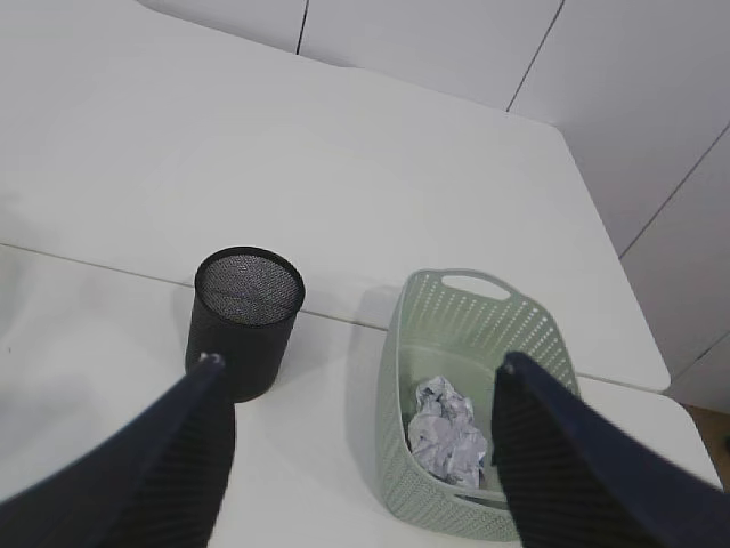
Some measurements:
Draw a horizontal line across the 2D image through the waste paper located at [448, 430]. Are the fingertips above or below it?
Above.
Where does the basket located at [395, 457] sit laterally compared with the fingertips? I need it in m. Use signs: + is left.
-0.025
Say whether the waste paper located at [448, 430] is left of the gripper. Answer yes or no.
No.
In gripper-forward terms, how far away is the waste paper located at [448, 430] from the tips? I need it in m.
0.248
